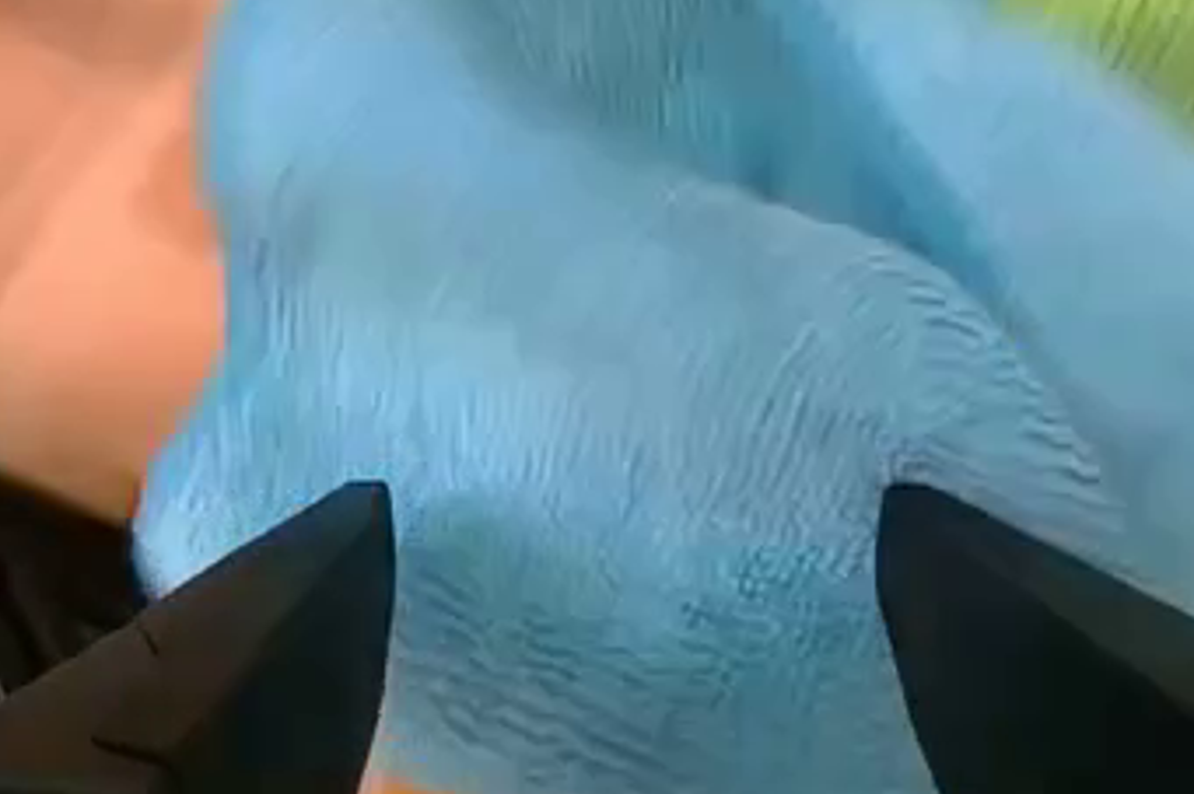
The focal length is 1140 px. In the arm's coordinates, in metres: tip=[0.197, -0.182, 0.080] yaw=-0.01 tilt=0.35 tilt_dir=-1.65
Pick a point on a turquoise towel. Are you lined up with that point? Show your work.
Turquoise towel: pixel (611, 407)
Where the gripper would land: (650, 514)
Offset right in the image ≈ -0.004 m
Offset up in the image ≈ 0.007 m
Image right, in the arm's axes = (cos(yaw), sin(yaw)) = (cos(-0.01), sin(-0.01)) = (1.000, -0.010)
Image up, in the arm's axes = (-sin(yaw), cos(yaw)) = (0.010, 1.000)
Move = offset right × image right + offset up × image up = -0.004 × (1.000, -0.010) + 0.007 × (0.010, 1.000) = (-0.004, 0.007) m
New position = tip + move = (0.197, -0.182) + (-0.004, 0.007) = (0.193, -0.175) m
Length of the move = √((-0.004)² + 0.007²) = 0.008 m
Lined up (within 0.02 m)? 0.008 < 0.02, so yes
